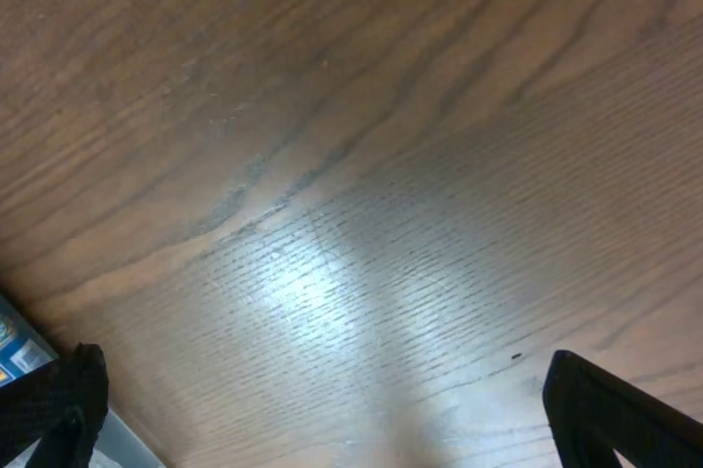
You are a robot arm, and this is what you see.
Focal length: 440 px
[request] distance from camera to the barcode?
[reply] 10.2 inches
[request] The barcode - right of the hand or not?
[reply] No
